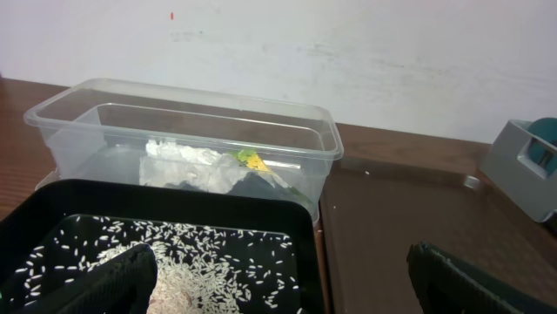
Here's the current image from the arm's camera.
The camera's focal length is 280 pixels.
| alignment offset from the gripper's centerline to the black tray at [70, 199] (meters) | 0.22 left; 0.10 down |
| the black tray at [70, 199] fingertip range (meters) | 0.30 |
